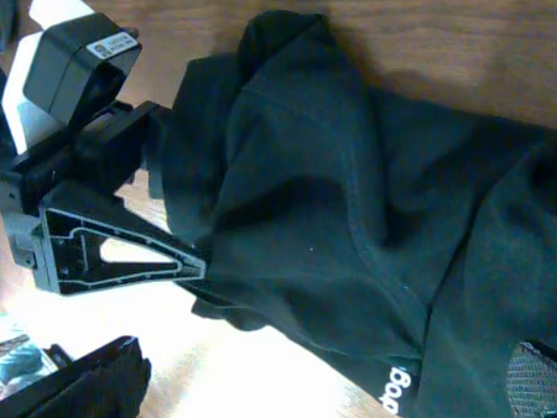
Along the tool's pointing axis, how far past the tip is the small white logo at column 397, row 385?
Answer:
73 mm
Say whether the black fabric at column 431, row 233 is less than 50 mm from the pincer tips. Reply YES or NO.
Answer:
NO
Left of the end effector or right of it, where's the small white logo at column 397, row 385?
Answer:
right
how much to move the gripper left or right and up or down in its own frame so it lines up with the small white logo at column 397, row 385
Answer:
35 mm to the right, 90 mm down
